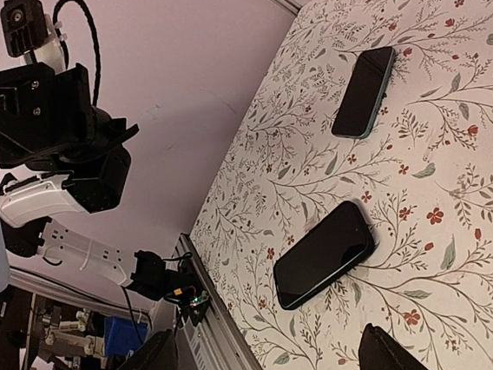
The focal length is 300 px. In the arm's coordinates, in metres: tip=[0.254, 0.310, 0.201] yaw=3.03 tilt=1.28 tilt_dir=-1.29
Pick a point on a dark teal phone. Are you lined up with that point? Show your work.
Dark teal phone: at (359, 108)
Where the gripper would land if lowered straight down: (454, 343)
Gap right in the picture ≈ -0.016 m
Gap up in the picture ≈ 0.301 m
Picture right, in the arm's axes = (cos(yaw), sin(yaw)) = (cos(3.03), sin(3.03)) = (-0.994, 0.111)
Picture up, in the arm's axes = (-sin(yaw), cos(yaw)) = (-0.111, -0.994)
Move = gap right × picture right + gap up × picture up = -0.016 × (-0.994, 0.111) + 0.301 × (-0.111, -0.994) = (-0.018, -0.301) m
New position = tip + move = (0.254, 0.310) + (-0.018, -0.301) = (0.236, 0.009) m
Length of the move = √((-0.018)² + (-0.301)²) = 0.302 m
Lined up (within 0.02 m)? 0.302 ≥ 0.02, so no
